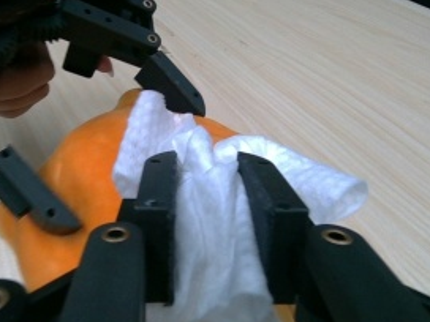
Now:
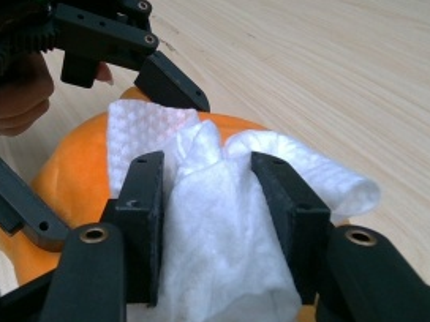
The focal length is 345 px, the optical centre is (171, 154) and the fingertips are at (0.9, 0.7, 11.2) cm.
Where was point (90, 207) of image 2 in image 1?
[94, 201]
